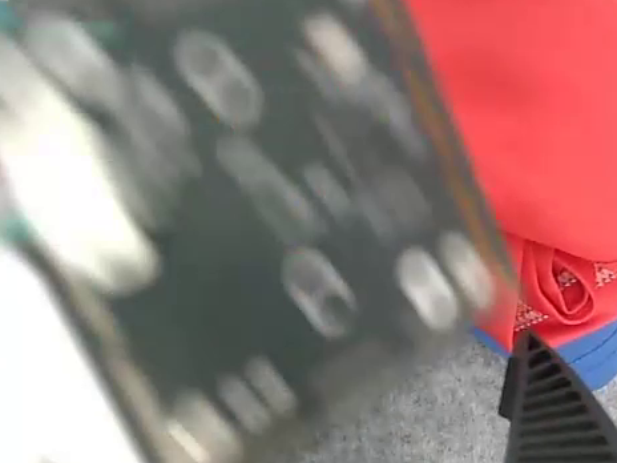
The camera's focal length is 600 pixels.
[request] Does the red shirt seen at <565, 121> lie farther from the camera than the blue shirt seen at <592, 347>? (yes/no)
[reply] no
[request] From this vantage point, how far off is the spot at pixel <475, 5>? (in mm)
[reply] That's 176 mm.
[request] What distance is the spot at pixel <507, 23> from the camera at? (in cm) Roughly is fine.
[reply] Somewhere near 17 cm.
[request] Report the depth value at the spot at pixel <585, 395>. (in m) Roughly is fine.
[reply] Roughly 0.10 m.
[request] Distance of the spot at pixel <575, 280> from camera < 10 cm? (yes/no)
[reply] no
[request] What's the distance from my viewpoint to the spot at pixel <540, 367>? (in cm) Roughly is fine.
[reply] The camera is 11 cm from the spot at pixel <540, 367>.
